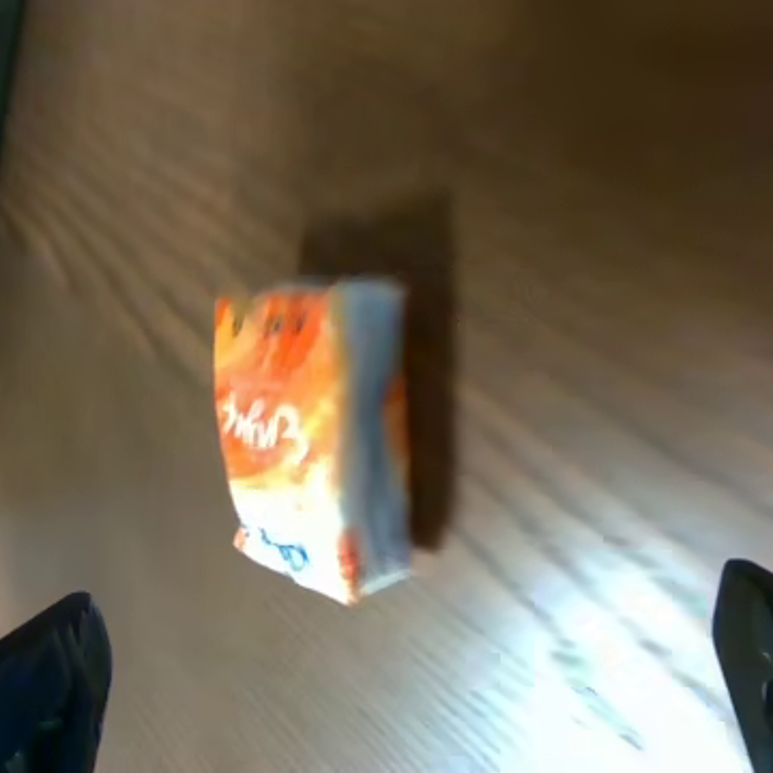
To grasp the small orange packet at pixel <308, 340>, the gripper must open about 4.6cm.
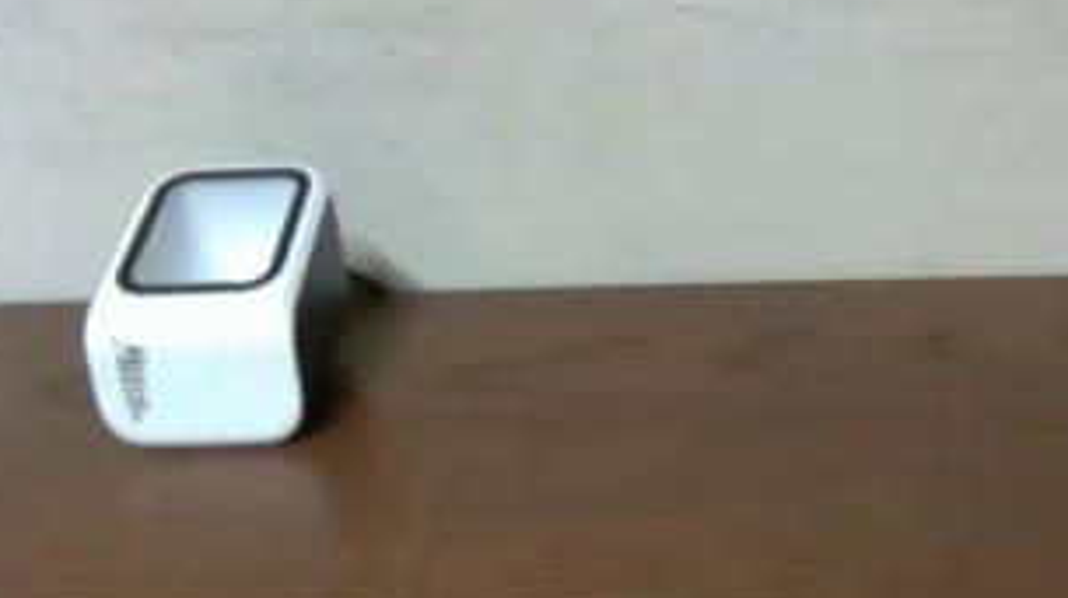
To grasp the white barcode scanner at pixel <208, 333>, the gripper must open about 9.9cm.
